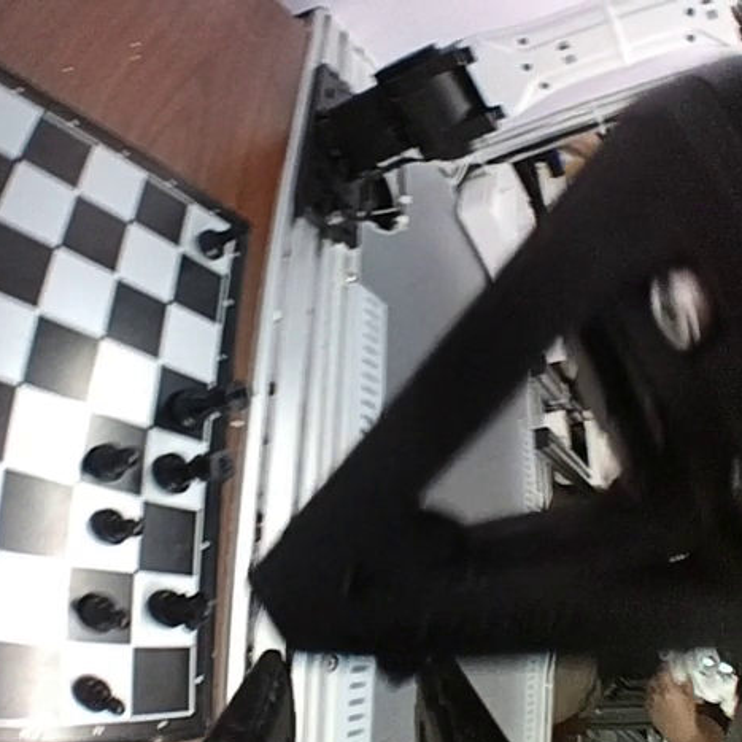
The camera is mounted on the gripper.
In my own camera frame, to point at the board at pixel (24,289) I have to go up.
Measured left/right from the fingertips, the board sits 0.133 m to the left.
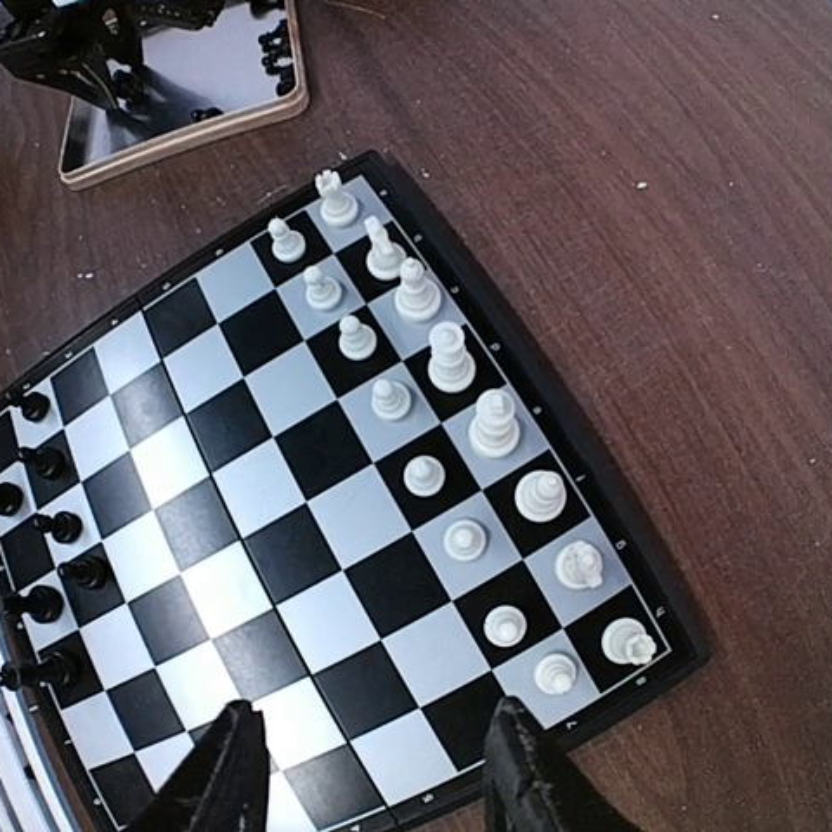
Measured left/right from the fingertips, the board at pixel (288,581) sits 0.033 m to the left.
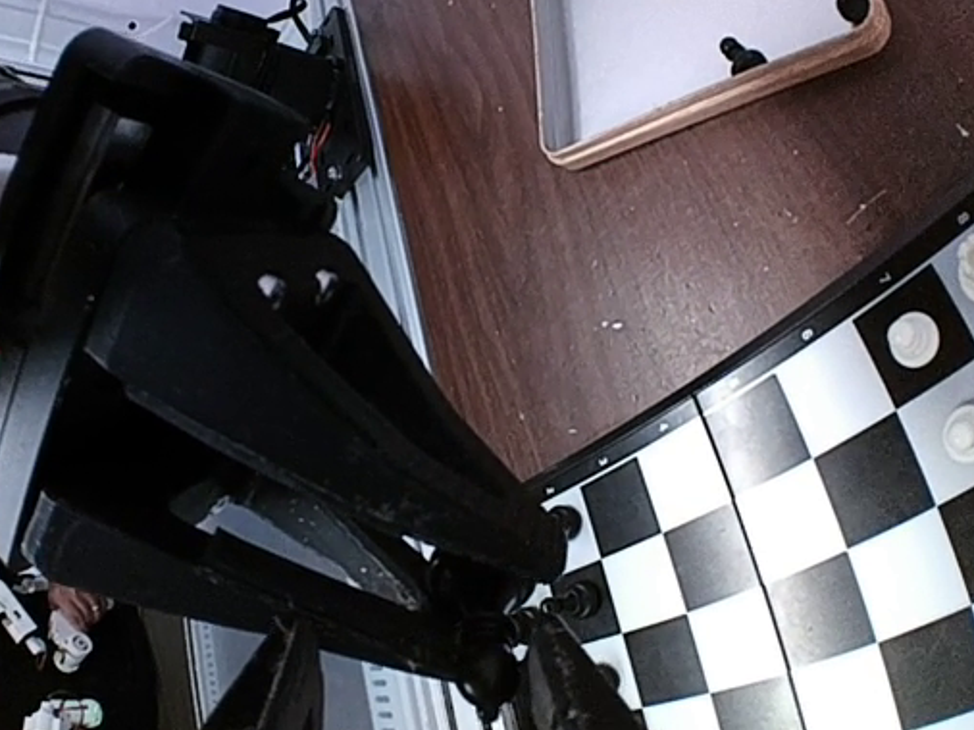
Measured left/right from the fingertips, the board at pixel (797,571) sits 0.121 m to the right.
